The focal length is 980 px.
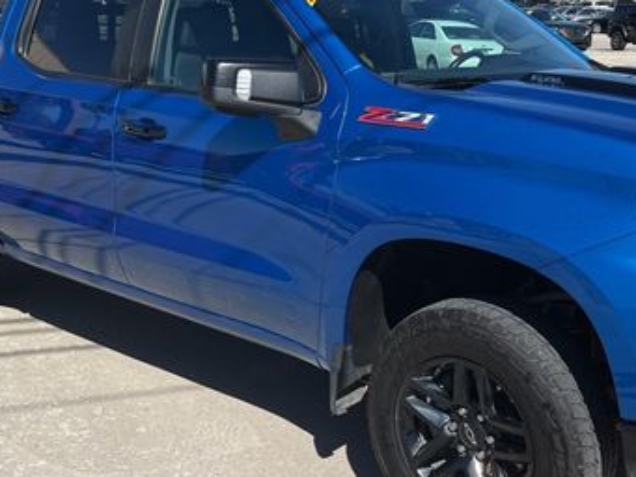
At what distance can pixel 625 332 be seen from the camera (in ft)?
8.37

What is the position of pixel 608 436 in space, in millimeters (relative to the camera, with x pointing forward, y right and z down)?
(2827, 842, 574)

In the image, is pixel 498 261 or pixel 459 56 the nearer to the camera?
pixel 498 261

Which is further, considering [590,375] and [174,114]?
[174,114]

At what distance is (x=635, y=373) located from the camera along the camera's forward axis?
2574 millimetres

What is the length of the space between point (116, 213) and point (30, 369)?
1.14 meters

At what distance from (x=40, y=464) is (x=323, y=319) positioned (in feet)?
4.24

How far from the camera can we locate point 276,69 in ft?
10.3

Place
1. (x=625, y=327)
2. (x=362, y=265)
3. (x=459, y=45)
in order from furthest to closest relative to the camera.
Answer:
(x=459, y=45) → (x=362, y=265) → (x=625, y=327)

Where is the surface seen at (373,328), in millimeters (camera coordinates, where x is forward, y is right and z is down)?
(3344, 191, 306)

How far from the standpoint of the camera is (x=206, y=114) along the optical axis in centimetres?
355

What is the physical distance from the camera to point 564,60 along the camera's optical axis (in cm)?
395

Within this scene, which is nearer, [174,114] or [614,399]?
[614,399]

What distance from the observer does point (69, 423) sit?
4128 mm

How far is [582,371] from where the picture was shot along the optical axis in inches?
111

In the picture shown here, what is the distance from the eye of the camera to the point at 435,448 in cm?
313

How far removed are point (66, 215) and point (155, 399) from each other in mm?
889

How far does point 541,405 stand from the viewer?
274 cm

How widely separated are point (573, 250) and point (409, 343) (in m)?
0.68

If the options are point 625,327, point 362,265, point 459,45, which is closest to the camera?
point 625,327

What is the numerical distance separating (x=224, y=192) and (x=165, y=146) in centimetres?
35

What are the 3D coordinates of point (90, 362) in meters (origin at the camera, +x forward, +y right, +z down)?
(4.78, -1.08, 0.59)

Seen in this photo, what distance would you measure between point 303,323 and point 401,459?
0.56m
